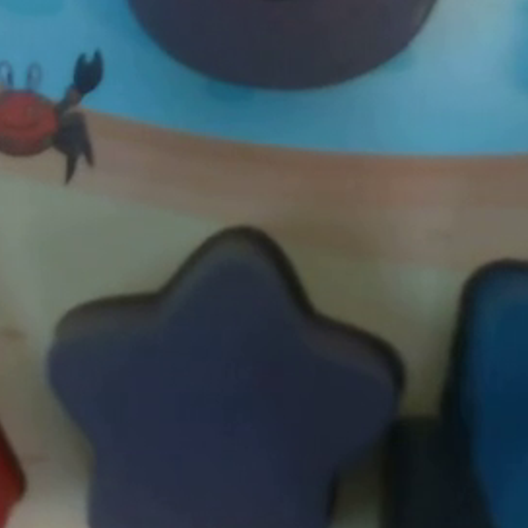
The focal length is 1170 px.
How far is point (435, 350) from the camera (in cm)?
12.0
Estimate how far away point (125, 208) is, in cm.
11.6
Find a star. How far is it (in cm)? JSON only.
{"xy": [224, 402], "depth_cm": 11.5}
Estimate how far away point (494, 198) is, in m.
0.115
